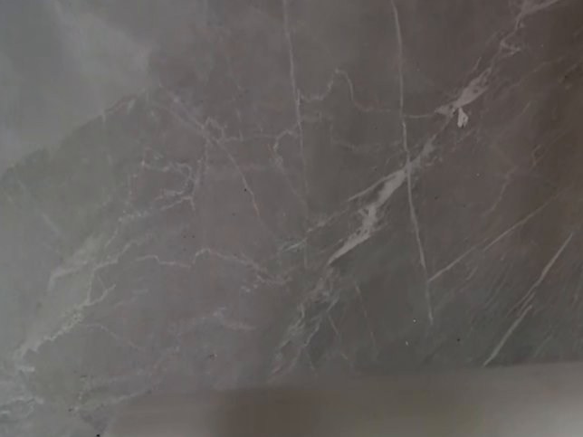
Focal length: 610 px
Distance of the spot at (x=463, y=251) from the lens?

28.5 centimeters

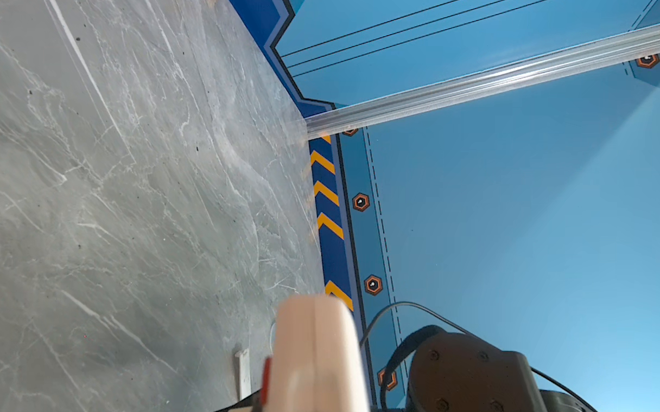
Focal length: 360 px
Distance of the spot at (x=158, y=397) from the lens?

27.3 centimeters

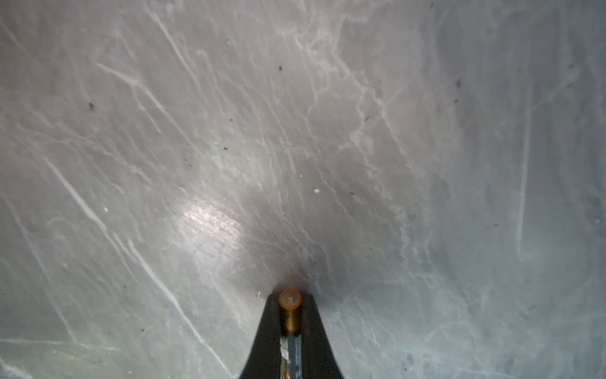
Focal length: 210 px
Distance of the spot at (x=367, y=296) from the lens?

9.7 centimeters

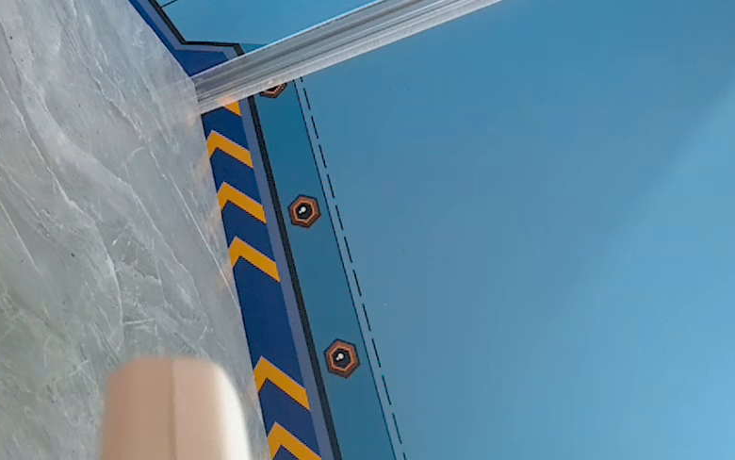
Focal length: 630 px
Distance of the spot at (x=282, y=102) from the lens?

96.6 centimeters

